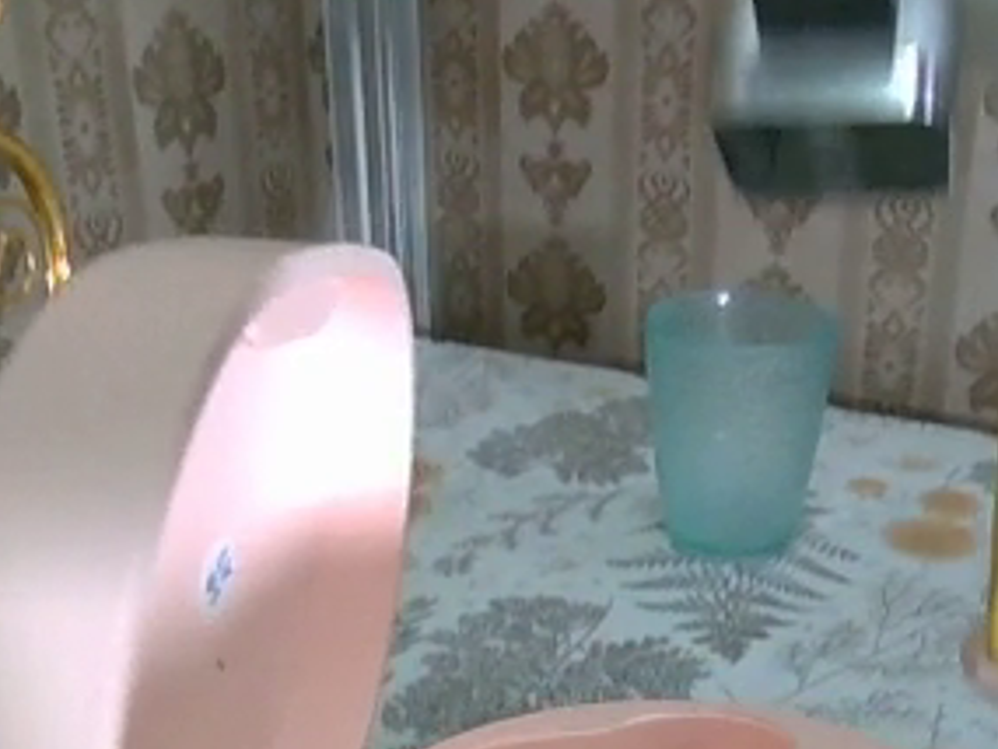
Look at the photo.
> To place a cup beside the lid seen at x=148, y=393 on the side away from the teal cup, should it go left or right of the lid in the image?
Left
> To increase the gap between the teal cup and the lid by moving only the teal cup, do I sweep it left or right in the image?
Right
> If you set aside whichever of the lid and the teal cup is farther from the camera, is the lid what remains?
Yes
